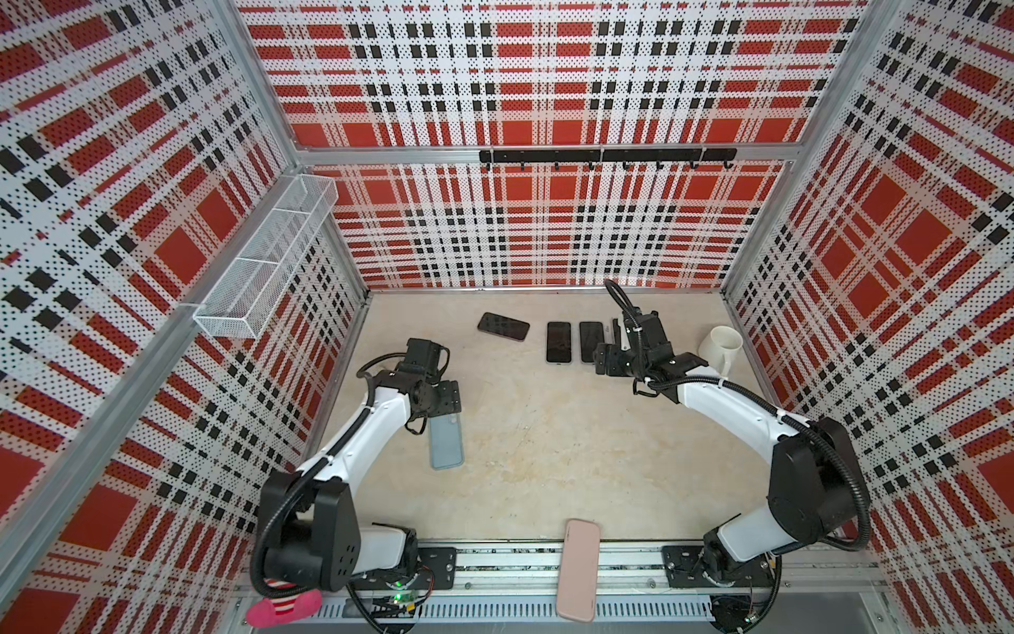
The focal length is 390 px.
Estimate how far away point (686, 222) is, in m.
1.098
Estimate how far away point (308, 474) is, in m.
0.436
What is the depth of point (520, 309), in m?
1.179
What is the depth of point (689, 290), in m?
1.265
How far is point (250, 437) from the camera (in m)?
0.780
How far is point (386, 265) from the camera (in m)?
1.203
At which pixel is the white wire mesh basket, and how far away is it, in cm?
(256, 280), 72.8 cm
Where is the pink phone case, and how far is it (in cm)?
(581, 548), 75.9 cm
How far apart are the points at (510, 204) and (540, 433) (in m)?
0.605
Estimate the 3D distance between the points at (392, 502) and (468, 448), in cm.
19.4
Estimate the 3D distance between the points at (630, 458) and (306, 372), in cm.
82.8
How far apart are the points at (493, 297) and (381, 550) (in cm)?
80.0
